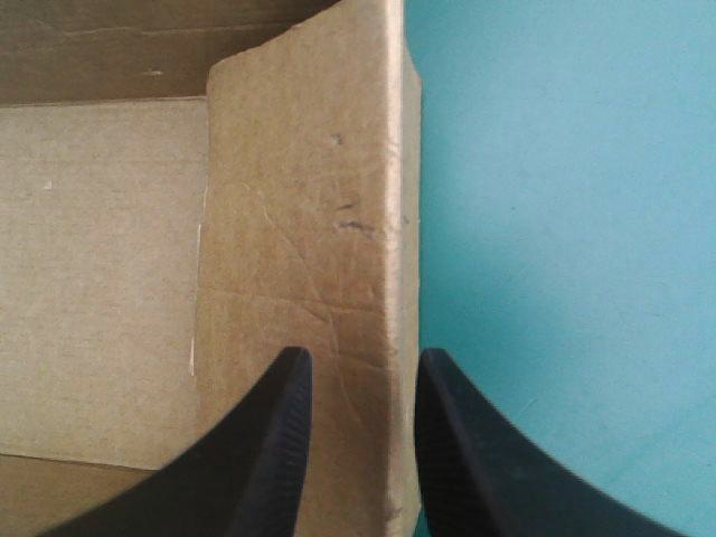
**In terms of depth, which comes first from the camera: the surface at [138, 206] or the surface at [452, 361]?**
The surface at [452, 361]

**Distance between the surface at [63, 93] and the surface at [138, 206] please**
0.063 meters

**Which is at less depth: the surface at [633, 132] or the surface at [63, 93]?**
The surface at [633, 132]

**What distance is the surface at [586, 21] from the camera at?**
0.236 meters

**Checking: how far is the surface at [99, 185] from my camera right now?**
0.273 meters

